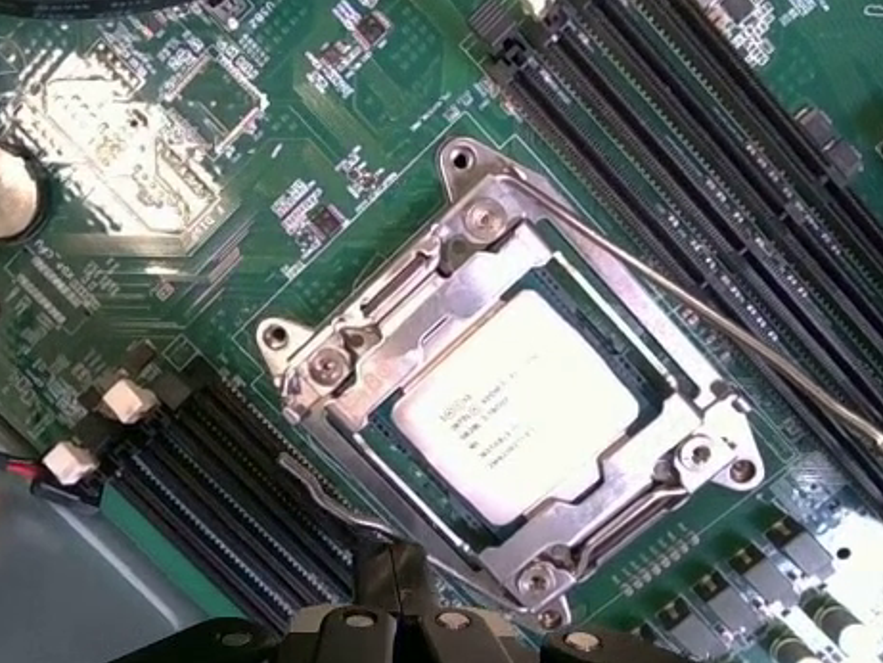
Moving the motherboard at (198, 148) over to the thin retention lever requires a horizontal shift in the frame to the right.
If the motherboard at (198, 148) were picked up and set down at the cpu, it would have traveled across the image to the right.
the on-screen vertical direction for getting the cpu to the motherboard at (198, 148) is up
